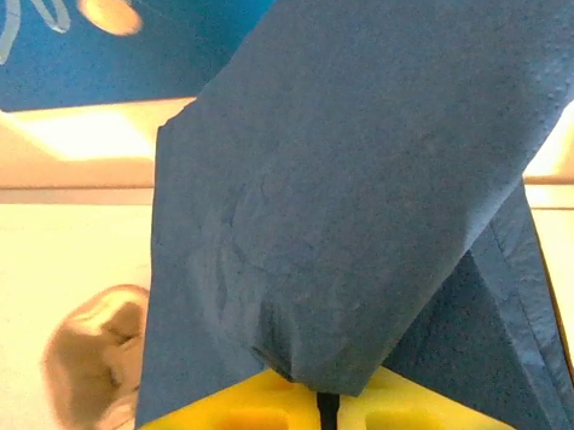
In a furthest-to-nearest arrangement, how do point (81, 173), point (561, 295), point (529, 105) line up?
1. point (81, 173)
2. point (561, 295)
3. point (529, 105)

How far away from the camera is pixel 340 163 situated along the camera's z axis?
8.6 cm

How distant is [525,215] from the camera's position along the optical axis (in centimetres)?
31.7

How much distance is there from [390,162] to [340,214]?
0.01 meters

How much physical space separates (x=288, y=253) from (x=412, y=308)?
2.5 centimetres

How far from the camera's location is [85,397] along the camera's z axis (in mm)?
385

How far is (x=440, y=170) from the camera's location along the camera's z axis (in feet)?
0.24

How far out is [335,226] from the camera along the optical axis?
80 mm

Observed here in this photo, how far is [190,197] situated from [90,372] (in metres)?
0.29

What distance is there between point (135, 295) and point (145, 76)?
17.2 cm

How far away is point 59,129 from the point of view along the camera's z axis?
18.11 inches

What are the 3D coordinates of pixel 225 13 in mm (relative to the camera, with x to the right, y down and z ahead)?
(-37, -121, 288)

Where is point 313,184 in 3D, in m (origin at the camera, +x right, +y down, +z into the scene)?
(0.005, -0.006, 0.089)

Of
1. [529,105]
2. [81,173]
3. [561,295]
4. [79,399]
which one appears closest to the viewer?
[529,105]

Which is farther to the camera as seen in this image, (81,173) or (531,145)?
(81,173)

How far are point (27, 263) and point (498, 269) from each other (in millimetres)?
487

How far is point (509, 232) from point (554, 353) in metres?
0.08

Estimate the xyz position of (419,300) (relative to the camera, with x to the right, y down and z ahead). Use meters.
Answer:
(0.021, 0.013, 0.073)

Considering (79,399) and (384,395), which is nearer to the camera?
(384,395)

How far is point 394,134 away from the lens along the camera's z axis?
3.16 inches

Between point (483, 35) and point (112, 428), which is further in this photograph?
point (112, 428)

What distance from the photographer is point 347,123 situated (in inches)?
3.57

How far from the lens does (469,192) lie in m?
0.07
